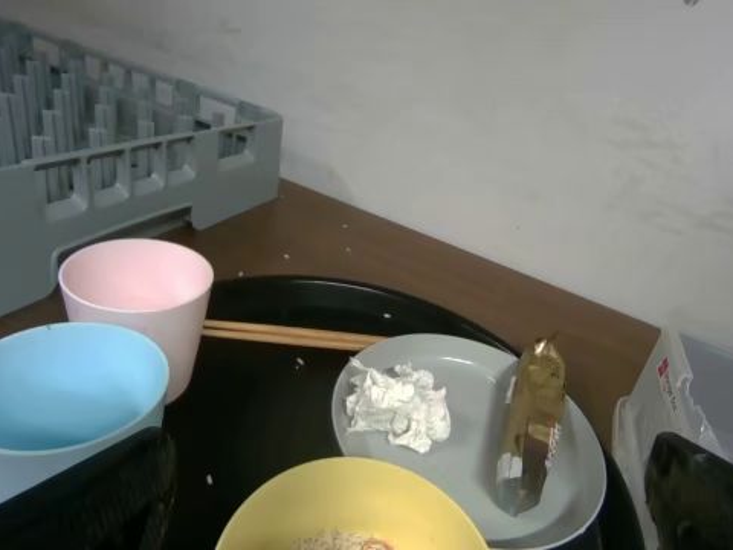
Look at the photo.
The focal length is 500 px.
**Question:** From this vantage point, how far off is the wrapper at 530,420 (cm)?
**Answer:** That's 30.6 cm.

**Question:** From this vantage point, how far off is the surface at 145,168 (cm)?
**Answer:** That's 44.8 cm.

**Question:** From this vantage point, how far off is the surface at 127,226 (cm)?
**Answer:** That's 43.9 cm.

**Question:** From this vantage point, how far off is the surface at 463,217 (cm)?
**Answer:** That's 63.1 cm.

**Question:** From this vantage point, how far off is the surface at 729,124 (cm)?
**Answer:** That's 47.4 cm.

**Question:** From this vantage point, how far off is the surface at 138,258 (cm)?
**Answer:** That's 31.3 cm.

